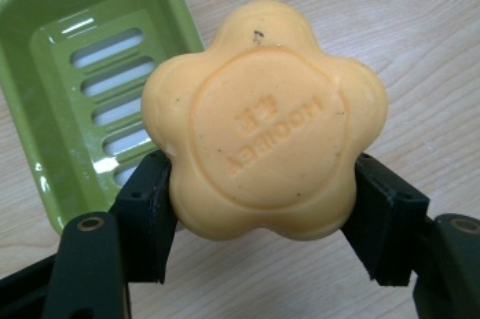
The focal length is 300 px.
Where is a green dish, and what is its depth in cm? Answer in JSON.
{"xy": [76, 51], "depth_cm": 16.7}
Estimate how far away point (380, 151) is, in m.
0.165
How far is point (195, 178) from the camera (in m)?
0.063
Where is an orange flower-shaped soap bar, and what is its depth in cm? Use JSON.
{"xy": [264, 110], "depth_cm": 5.9}
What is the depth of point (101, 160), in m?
0.162
